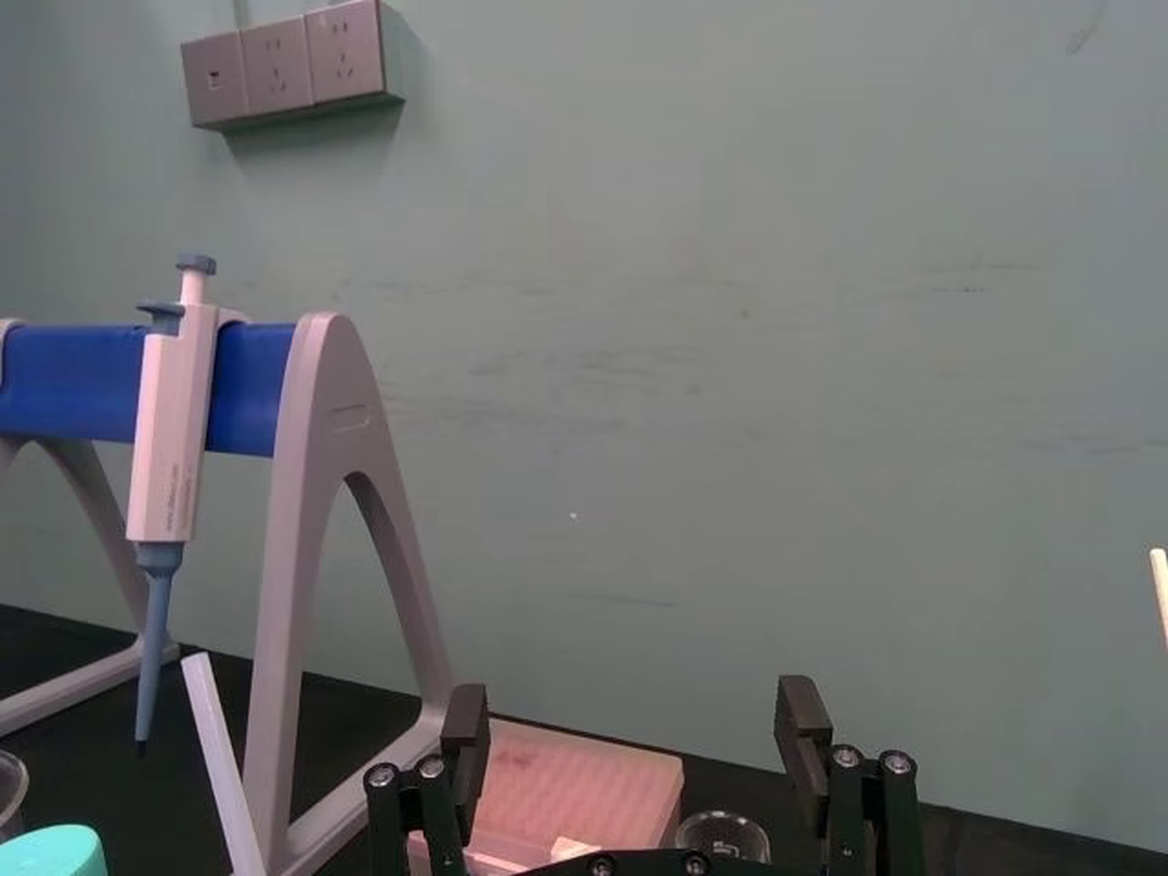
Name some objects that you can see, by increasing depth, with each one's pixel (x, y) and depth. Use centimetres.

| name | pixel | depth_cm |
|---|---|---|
| white plastic stick | [218, 749] | 19.0 |
| clear plastic cup | [712, 833] | 31.7 |
| pink pipette tip box | [550, 796] | 33.0 |
| pipette stand | [333, 429] | 34.9 |
| white pipette | [179, 351] | 35.1 |
| pipette stand | [79, 460] | 50.4 |
| wall power socket | [342, 55] | 70.8 |

